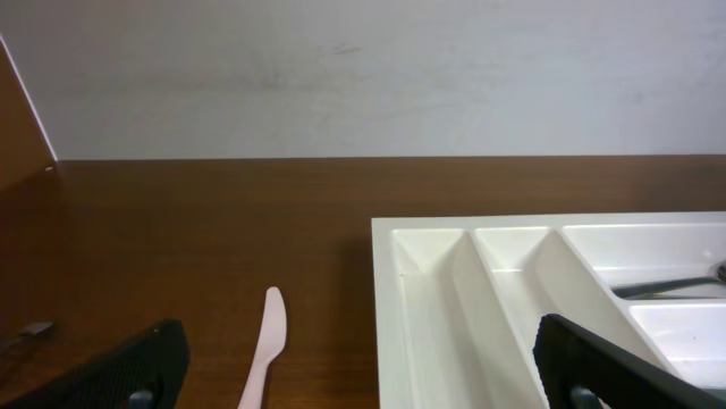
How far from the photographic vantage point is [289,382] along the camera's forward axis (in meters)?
0.266

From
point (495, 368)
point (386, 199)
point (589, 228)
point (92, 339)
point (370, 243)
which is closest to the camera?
point (495, 368)

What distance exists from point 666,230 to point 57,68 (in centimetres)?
81.9

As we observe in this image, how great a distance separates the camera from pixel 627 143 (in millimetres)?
604

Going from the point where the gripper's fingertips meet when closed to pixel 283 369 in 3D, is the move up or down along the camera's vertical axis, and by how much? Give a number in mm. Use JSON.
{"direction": "down", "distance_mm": 89}

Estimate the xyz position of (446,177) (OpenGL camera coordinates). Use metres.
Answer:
(0.122, 0.041, -0.549)

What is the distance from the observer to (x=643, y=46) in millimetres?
532

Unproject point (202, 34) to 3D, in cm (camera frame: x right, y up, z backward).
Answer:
(-23.5, 24.7, -52.9)

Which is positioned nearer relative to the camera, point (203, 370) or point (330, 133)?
point (203, 370)

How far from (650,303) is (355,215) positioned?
300 millimetres

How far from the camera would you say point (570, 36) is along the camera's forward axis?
52.7cm

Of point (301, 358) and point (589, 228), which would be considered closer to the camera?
point (301, 358)

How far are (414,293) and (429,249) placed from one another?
1.75 inches

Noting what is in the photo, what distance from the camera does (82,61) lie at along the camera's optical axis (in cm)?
54.8

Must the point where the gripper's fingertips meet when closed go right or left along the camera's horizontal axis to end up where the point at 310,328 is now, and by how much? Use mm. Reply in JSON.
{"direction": "left", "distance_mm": 45}

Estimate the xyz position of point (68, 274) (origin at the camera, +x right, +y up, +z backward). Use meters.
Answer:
(-0.303, -0.070, -0.373)

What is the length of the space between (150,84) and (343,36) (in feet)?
1.005

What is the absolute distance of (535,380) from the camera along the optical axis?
21.5cm

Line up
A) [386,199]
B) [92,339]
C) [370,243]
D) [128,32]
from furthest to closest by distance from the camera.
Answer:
1. [128,32]
2. [386,199]
3. [370,243]
4. [92,339]

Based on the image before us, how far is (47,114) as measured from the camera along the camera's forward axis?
587 millimetres

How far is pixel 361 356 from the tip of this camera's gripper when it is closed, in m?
0.206

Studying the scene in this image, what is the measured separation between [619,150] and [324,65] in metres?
0.504

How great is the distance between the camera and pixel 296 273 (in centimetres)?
36.8

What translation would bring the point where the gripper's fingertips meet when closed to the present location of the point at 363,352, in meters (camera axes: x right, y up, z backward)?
(0.000, -0.081, -0.191)

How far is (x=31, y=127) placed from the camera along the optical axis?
0.585m

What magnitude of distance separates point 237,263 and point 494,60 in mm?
454
